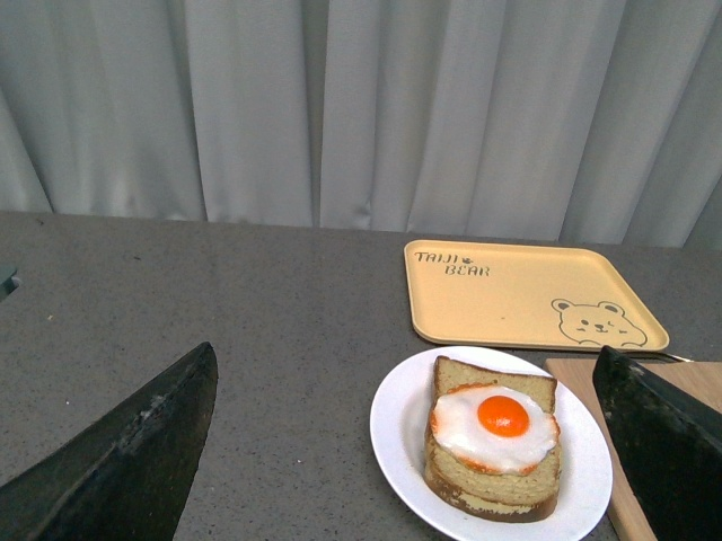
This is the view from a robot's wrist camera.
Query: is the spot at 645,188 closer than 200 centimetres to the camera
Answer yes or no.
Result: Yes
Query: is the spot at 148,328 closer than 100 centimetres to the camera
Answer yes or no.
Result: Yes
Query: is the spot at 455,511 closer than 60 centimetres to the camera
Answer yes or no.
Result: Yes
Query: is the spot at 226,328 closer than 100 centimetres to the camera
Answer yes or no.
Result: Yes
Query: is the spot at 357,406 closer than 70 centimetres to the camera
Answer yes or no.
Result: Yes
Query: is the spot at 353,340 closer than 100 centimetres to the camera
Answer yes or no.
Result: Yes
